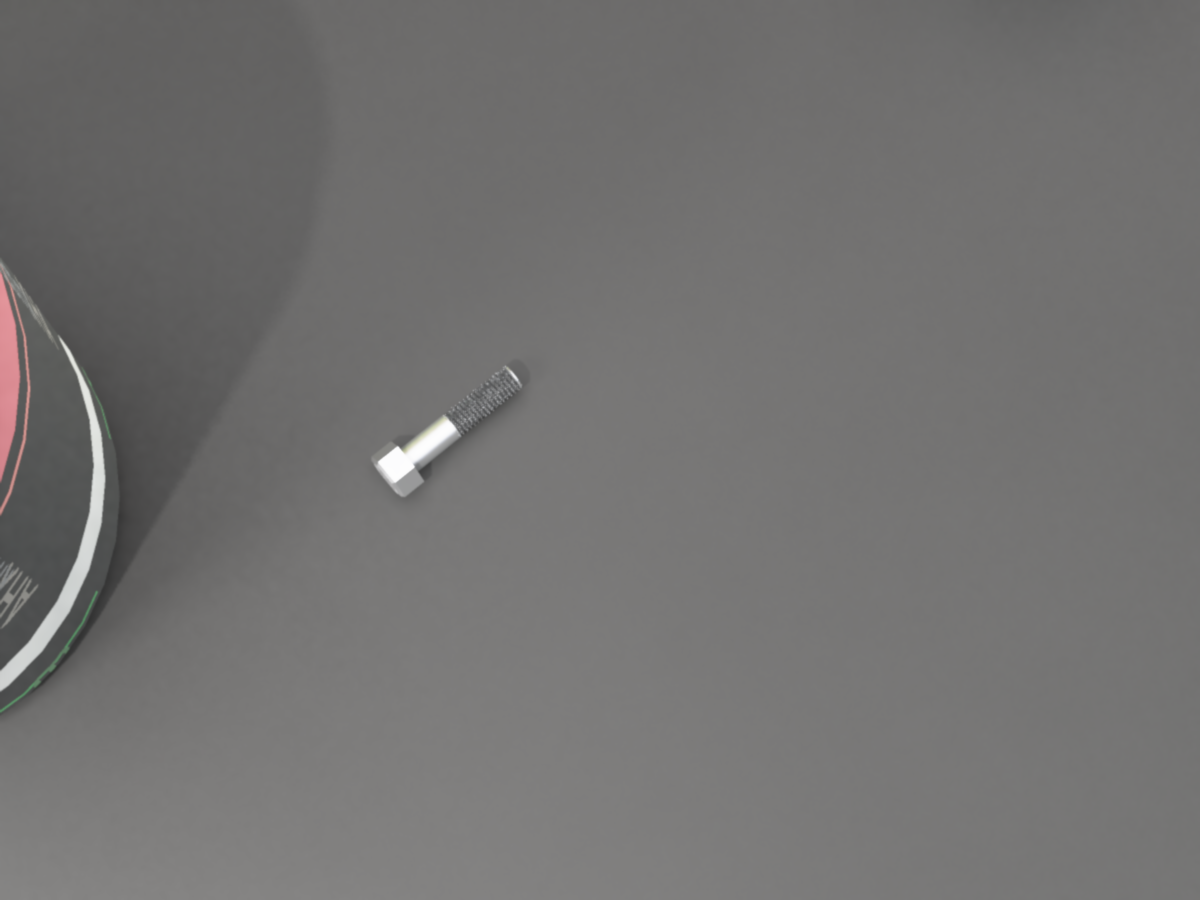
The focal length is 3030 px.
Query: I want to know how far the bolt seen at x=441, y=433 is from the spot at pixel x=76, y=446. Tell me briefly.
Result: roughly 6.9 cm
Query: Quick check: how far is the spot at pixel x=873, y=13 from the spot at pixel x=1026, y=601? Tell me briefly.
Result: 10.7 cm
Query: In three-dimensional space, how far apart are the spot at pixel x=393, y=455 and the spot at pixel x=493, y=398? Answer in a sentence.
Result: The distance is about 2.0 cm.
Query: Given 36 cm, is the bolt seen at x=441, y=433 nearer the camera than that?
Result: nope
Query: Verify: the spot at pixel x=873, y=13 has smaller depth from the camera than the spot at pixel x=52, y=526.
Result: nope
Query: Report the depth value at the spot at pixel x=393, y=455. Tell me briefly.
Result: Around 50.9 cm.
